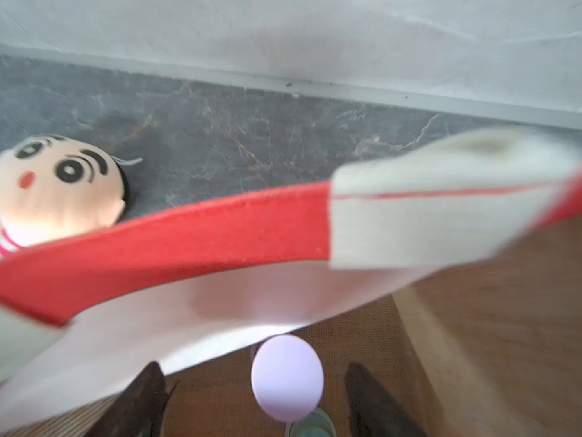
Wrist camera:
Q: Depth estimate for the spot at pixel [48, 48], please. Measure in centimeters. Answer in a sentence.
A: The z-distance from the camera to the spot at pixel [48, 48] is 34.9 centimetres.
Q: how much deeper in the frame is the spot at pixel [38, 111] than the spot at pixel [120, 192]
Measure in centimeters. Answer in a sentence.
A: The spot at pixel [38, 111] is farther from the camera than the spot at pixel [120, 192] by 8.3 centimetres.
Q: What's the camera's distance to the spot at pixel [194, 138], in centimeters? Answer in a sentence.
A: The estimated depth of the spot at pixel [194, 138] from the camera is 31.5 centimetres.
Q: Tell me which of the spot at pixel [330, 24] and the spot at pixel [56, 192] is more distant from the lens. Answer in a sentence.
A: As for the spot at pixel [330, 24] and the spot at pixel [56, 192], the farther away is the spot at pixel [330, 24].
